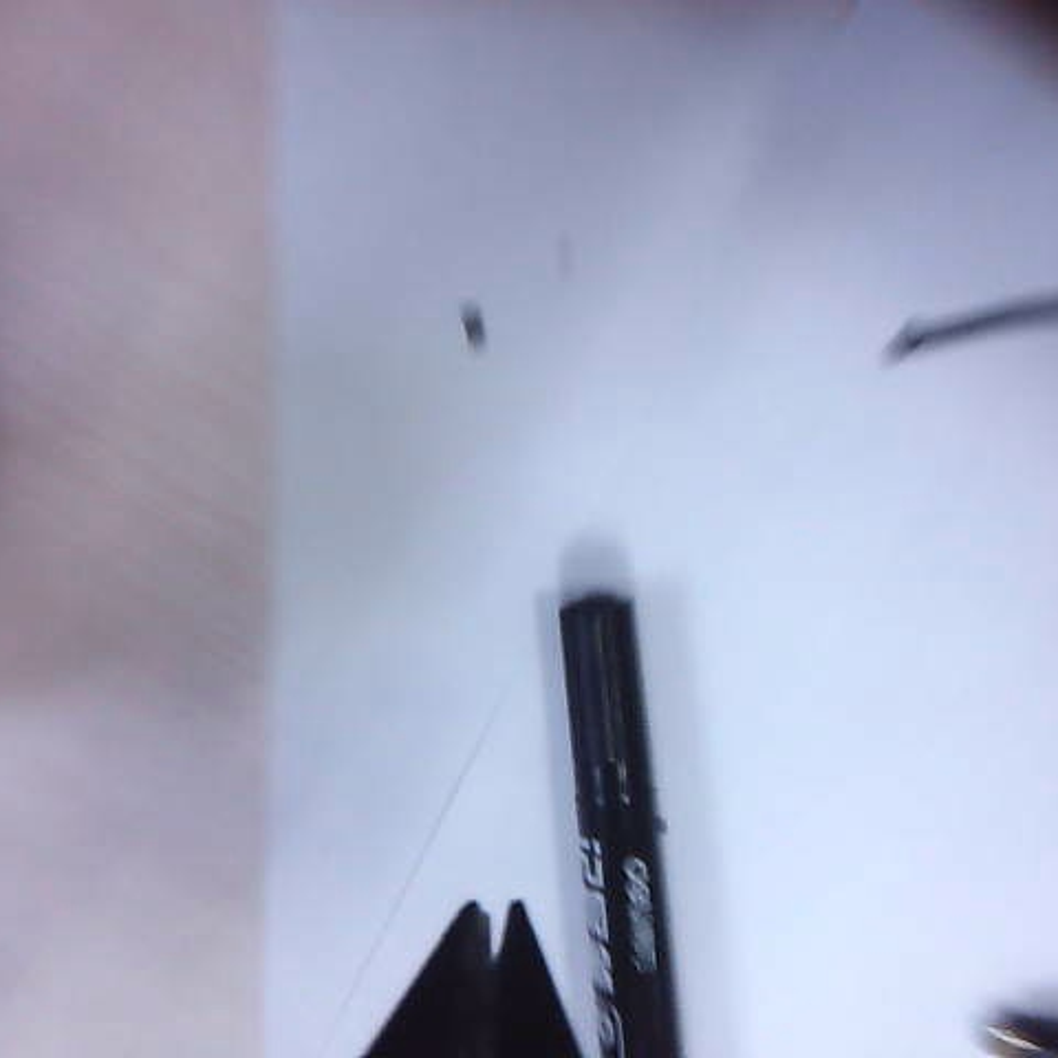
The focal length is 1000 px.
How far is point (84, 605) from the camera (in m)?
0.202
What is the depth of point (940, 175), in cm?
19.4
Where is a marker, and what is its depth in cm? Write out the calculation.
Location: (618, 825)
Edge pixels: (580, 831), (658, 823)
Apparent size = √((658 - 580)² + (831 - 823)²) = 78 px
True size ≈ 1.6 cm
Distance = focal length · true size / apparent size = 1000 · 1.6 / 78 = 20.5 cm
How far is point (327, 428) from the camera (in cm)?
19.9
